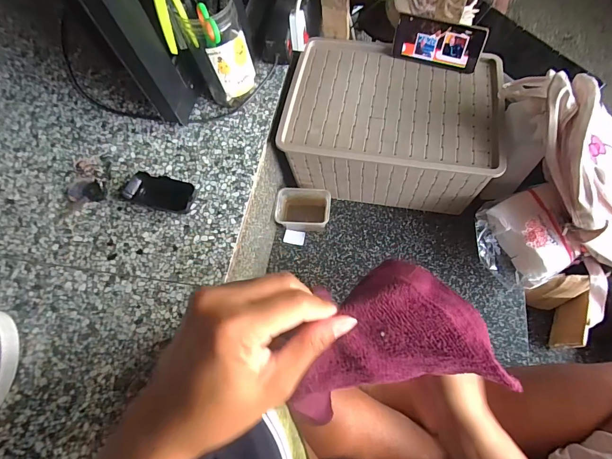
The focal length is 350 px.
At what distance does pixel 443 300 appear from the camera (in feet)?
0.80

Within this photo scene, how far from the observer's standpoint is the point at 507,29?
0.74m

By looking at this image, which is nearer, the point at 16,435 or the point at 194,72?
the point at 16,435

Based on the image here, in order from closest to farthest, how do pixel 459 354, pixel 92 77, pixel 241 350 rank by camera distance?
pixel 241 350, pixel 459 354, pixel 92 77

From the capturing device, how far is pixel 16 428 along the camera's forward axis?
47.7 cm

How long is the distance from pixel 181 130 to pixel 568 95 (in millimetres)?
640

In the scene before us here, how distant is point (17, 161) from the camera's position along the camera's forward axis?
65.8cm

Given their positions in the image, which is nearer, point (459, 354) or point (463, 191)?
point (459, 354)

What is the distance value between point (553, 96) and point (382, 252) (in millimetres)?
388

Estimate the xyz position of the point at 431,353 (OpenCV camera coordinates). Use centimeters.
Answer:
(9.1, 8.9, 24.4)

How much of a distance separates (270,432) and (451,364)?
197 mm

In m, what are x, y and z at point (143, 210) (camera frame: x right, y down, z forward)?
(-0.257, -0.030, 0.591)

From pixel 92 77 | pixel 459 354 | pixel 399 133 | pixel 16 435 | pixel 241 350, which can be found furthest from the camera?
pixel 92 77

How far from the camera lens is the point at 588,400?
0.40m

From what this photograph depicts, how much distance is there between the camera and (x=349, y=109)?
640mm

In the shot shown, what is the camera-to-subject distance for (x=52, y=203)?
61.3 centimetres

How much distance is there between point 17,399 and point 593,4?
79.19 inches

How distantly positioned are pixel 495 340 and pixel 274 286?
54.6 cm

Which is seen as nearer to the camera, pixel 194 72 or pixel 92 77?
pixel 194 72

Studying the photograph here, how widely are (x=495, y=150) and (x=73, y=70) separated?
81.2cm

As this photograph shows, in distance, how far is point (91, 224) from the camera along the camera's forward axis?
588 millimetres

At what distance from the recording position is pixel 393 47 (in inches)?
26.49

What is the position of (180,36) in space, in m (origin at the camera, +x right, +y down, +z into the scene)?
(-0.188, -0.294, 0.556)
